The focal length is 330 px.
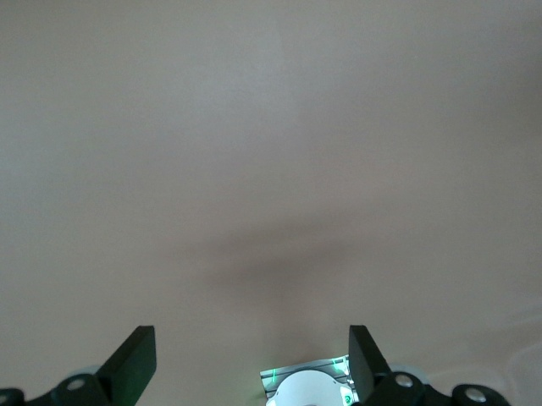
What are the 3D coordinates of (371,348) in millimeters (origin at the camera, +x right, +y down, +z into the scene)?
(37, 54, 125)

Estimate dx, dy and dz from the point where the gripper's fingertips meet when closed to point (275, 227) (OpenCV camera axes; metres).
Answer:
(0.014, -0.023, 0.462)

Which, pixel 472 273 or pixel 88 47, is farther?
pixel 472 273

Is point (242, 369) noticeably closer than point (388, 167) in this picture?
No

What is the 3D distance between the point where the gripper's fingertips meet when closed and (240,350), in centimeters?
57.1

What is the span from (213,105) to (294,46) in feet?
0.56

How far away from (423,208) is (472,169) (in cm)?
11.5

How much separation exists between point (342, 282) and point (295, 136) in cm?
29.9

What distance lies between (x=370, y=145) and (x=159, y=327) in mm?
548

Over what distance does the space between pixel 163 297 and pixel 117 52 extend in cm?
45.9

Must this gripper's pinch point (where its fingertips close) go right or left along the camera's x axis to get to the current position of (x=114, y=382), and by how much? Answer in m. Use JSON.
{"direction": "left", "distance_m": 0.045}

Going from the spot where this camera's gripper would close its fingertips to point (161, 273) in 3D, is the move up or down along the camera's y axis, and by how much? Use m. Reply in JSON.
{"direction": "down", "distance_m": 0.069}

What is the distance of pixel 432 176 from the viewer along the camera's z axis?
1.998ft

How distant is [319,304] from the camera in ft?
2.17

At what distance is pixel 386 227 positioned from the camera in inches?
24.73

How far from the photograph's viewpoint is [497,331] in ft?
2.23

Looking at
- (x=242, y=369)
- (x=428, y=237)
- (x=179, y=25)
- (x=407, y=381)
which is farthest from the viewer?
(x=242, y=369)

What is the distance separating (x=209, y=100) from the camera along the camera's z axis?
57.7cm

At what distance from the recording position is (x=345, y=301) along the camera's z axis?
0.66 metres

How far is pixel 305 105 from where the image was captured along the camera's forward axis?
22.85 inches

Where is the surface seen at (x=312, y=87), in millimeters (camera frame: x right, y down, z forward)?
(67, -209, 574)

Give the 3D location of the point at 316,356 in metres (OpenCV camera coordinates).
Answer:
(0.090, 0.315, 0.686)

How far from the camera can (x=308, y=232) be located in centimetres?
62.9

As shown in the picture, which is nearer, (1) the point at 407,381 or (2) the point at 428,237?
(1) the point at 407,381

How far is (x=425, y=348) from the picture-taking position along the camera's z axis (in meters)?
0.69

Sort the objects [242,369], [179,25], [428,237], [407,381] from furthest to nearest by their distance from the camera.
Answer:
[242,369] → [428,237] → [179,25] → [407,381]

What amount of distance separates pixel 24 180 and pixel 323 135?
55.6 cm
